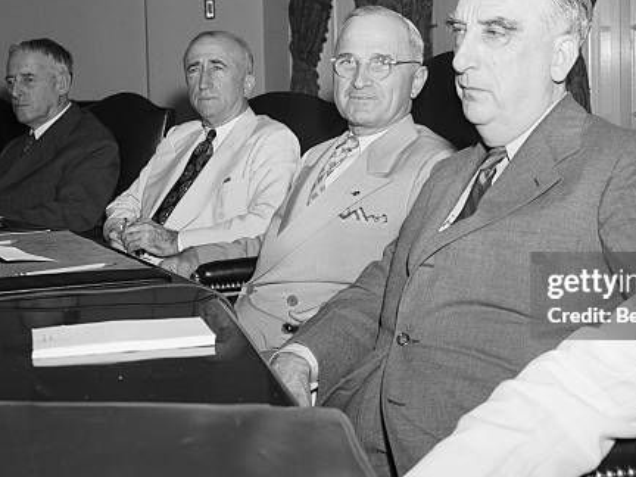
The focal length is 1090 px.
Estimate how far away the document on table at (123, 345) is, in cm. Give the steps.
Endpoints: (31, 346), (215, 337)
Physical size ~ 26.6 cm
Apparent size = sqrt((215 - 31)**2 + (346 - 337)**2) = 184 px
Distance = focal length * physical size / apparent size = 1090 * 26.6 / 184 = 157.6 cm
